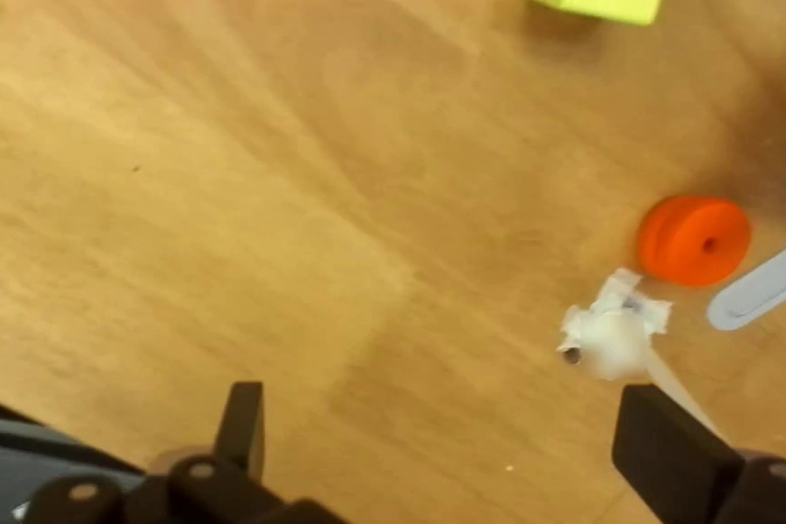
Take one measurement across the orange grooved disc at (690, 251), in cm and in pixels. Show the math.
Physical size ≈ 3.7 cm
Opposite edges: (685, 287), (699, 196)
Apparent size = √((699 - 685)² + (287 - 196)²) = 92 px
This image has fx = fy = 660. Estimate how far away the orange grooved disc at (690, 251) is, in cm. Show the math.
Depth = focal length × physical size / apparent size = 660 × 3.7 / 92 = 26.5 cm
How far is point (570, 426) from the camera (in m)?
0.32
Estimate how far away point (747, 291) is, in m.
0.24
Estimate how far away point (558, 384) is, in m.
0.31
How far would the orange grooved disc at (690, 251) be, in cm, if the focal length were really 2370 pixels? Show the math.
Depth = focal length × physical size / apparent size = 2370 × 3.7 / 92 = 95.3 cm
